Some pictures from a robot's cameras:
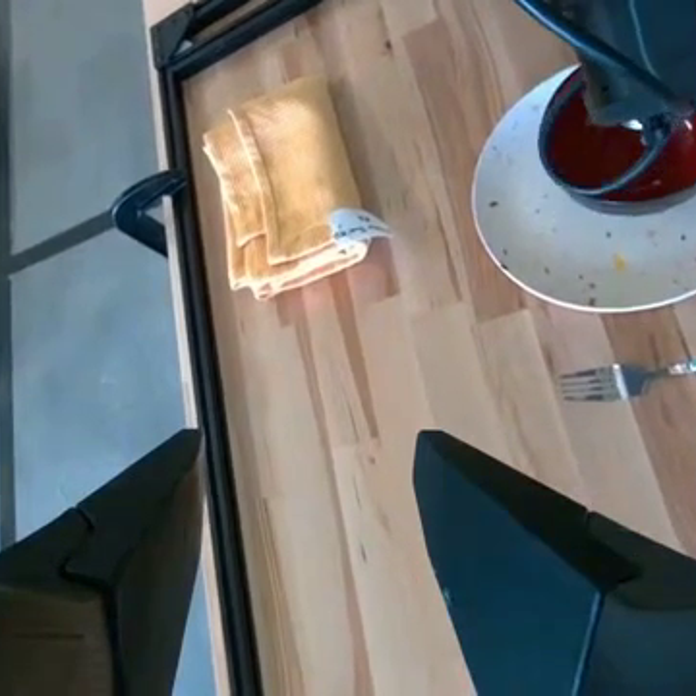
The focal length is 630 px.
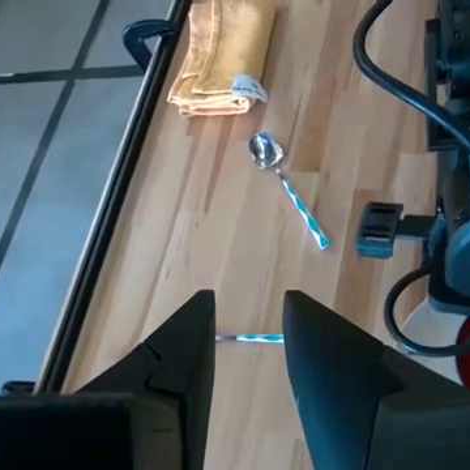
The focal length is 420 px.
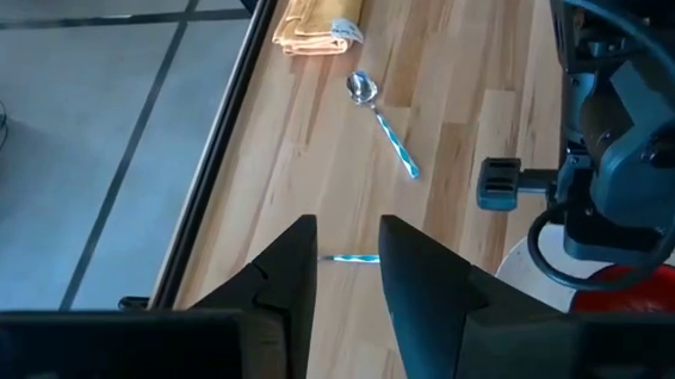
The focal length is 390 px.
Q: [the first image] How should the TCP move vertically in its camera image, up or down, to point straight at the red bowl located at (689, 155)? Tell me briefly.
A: Up from the camera's view.
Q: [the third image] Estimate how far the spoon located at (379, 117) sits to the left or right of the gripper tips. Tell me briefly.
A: Roughly 2.7 inches right for the spoon located at (379, 117).
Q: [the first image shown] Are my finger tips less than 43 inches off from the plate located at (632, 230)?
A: yes
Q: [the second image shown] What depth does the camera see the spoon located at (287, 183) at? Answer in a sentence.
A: The spoon located at (287, 183) sits about 20.4 inches away.
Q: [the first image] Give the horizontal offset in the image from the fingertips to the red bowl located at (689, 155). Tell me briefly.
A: About 10.1 inches right.
